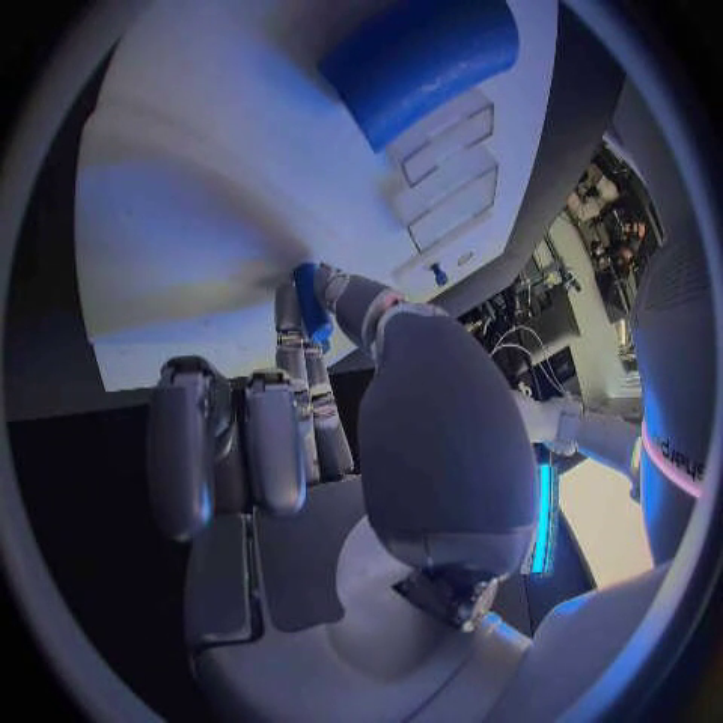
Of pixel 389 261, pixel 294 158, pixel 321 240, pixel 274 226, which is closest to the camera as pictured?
pixel 294 158

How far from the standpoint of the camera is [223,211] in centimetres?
7.2

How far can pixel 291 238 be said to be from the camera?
107 millimetres

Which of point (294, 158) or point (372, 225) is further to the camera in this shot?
point (372, 225)

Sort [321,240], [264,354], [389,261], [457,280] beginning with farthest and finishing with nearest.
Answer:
1. [457,280]
2. [264,354]
3. [389,261]
4. [321,240]

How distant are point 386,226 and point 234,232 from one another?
10.0cm

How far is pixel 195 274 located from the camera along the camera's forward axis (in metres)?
0.090

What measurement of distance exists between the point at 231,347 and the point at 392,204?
0.174 meters

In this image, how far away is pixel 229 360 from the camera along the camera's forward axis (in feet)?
0.660

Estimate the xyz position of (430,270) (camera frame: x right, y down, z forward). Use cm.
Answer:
(8.3, -8.1, 20.9)

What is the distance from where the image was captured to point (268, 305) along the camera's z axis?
0.501ft

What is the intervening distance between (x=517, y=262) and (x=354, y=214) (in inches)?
18.42

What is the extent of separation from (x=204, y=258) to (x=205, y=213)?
2.5 cm

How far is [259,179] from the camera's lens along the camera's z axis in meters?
0.069

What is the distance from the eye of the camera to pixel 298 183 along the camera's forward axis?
0.261 feet

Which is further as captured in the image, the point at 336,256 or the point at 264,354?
the point at 264,354

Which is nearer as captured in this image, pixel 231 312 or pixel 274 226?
pixel 274 226

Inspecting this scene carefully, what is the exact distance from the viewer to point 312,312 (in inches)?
4.47

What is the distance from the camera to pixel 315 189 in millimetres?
86

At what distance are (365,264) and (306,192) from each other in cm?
8.5

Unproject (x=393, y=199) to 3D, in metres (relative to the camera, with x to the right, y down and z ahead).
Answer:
(0.024, -0.081, 0.111)

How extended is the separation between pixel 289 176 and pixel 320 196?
0.020 meters

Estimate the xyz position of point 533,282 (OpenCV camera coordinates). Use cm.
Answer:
(124.8, -44.1, 105.2)
